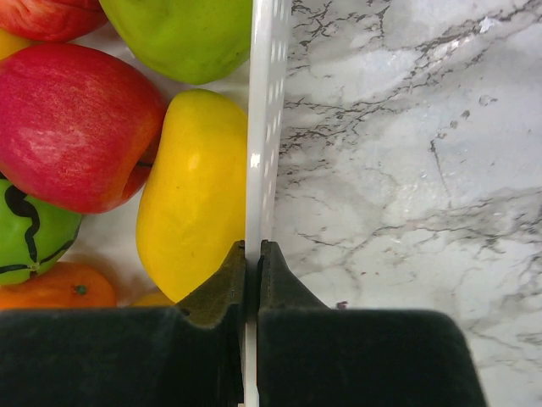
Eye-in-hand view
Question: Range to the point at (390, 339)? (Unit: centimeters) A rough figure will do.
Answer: approximately 3cm

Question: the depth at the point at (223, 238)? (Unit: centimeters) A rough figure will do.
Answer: approximately 16cm

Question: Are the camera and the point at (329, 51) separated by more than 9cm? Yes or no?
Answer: yes

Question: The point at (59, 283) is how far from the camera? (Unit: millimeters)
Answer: approximately 200mm

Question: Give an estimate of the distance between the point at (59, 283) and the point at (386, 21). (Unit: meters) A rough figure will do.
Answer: approximately 0.24m

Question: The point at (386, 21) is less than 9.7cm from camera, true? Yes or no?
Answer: no

